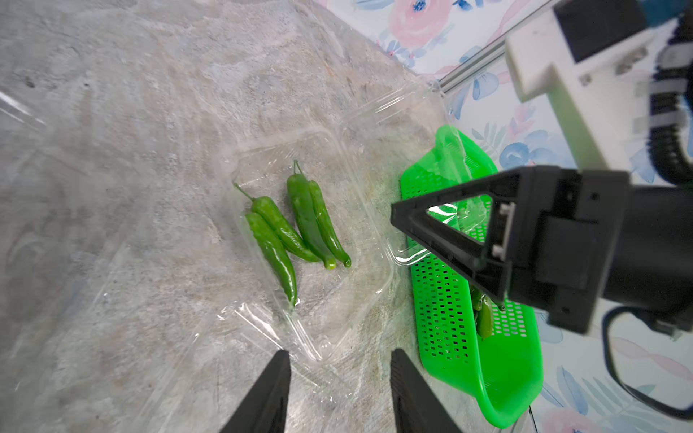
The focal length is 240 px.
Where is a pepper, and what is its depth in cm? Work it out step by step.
Position in the image: (273, 250)
Opposite edges: (251, 212), (297, 292)
Span in pixels = sqrt((297 - 251)**2 + (292 - 212)**2) = 92 px
True span ~ 7.9 cm
Distance from the camera = focal length * true span / span in pixels = 240 * 7.9 / 92 = 20.6 cm
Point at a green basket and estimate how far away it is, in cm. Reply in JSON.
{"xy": [494, 368], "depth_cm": 41.2}
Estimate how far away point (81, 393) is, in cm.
14.1
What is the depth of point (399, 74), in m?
0.52
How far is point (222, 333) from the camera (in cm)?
19.6
